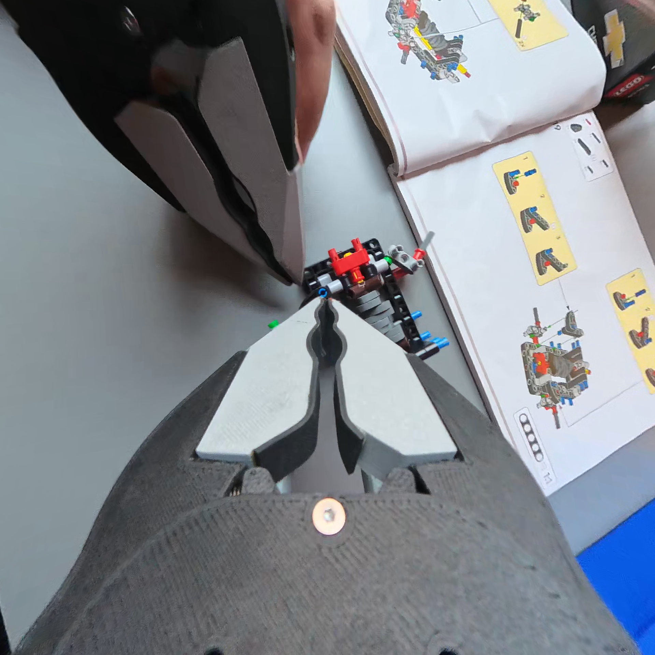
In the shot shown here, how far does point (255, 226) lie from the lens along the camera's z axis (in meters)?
0.143

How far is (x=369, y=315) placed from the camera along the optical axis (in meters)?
0.169

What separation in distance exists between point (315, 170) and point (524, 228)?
16.5 cm

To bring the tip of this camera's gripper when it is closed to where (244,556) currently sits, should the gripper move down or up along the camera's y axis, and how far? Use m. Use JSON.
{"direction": "down", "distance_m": 0.051}

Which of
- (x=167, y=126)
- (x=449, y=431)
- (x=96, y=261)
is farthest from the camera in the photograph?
(x=96, y=261)

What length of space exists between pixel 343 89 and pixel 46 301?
9.22 inches

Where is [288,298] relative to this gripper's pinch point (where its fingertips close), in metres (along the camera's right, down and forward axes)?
(-0.025, -0.005, 0.030)

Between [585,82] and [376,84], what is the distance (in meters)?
0.168

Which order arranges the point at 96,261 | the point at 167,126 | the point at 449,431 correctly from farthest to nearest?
the point at 96,261 > the point at 167,126 > the point at 449,431

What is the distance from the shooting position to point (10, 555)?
14.9 centimetres

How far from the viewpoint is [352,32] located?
18.5 cm

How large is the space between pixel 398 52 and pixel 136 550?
0.284m

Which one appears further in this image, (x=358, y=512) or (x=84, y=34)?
(x=84, y=34)

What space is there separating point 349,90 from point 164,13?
0.149 metres

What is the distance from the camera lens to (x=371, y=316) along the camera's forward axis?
0.169m

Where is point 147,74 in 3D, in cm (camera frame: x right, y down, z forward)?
(-6.4, -9.0, 9.8)

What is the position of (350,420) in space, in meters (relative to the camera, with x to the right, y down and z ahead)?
(0.006, 0.024, 0.072)

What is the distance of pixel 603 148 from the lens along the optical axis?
0.747 feet

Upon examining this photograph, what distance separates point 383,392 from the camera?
0.264 ft

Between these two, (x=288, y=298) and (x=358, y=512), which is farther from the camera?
(x=288, y=298)

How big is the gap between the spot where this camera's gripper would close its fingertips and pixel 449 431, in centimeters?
9.7

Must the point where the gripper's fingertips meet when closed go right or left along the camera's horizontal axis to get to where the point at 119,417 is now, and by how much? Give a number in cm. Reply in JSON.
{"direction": "left", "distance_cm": 12.2}

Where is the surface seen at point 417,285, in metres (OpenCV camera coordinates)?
(0.066, -0.031, 0.200)

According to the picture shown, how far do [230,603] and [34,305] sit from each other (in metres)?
0.199

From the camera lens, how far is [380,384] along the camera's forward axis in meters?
0.083

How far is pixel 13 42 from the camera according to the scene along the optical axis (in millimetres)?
159
